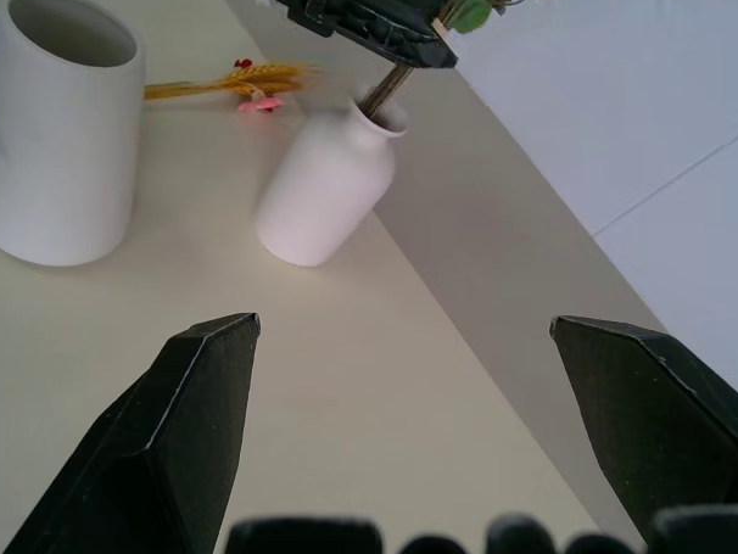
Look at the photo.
Is it more than 80cm from the camera to the vases located at (322,190)? Return a boolean. Answer "not visible" if you can't see it.
=> false
Now find how far the point at (277,194) is from the point at (40,126). I need it in centimetres. No need to be exact.
=> 17cm
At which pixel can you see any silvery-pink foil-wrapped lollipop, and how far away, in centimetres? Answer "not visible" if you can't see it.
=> not visible
